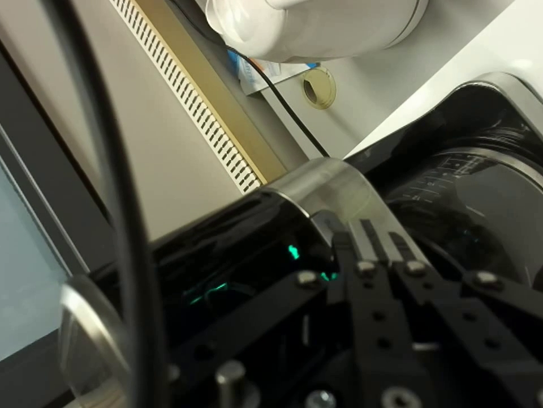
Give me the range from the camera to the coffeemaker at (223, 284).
Around 16.2 centimeters.
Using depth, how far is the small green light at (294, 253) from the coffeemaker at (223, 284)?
Around 3.4 centimeters.
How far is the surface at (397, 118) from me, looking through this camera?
Around 44.9 centimeters.
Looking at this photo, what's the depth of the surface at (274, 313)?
Around 10.5 centimeters.
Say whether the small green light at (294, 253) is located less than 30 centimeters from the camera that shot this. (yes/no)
Yes.
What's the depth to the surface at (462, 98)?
Around 33.5 centimeters.
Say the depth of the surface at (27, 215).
Around 55.2 centimeters.
